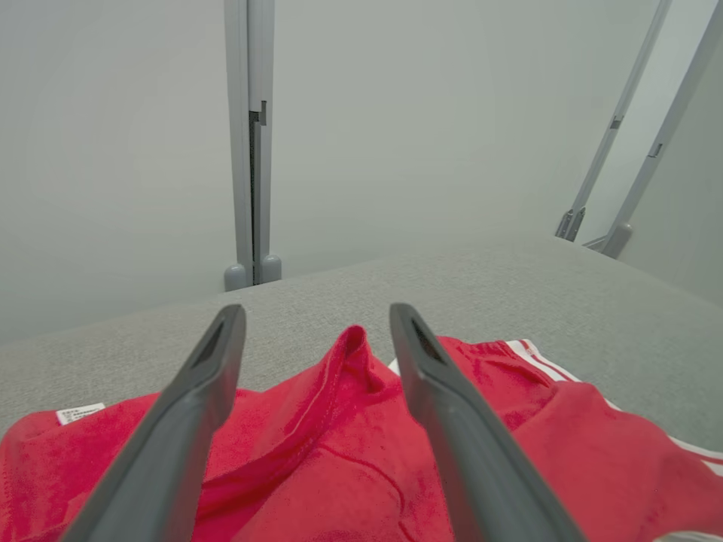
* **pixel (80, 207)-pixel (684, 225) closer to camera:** pixel (80, 207)
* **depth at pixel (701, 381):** 32.1 centimetres
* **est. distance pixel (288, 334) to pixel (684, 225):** 113.0 centimetres
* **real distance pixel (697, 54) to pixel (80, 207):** 128.8 centimetres
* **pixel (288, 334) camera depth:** 29.5 centimetres
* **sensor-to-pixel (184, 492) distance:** 6.1 centimetres
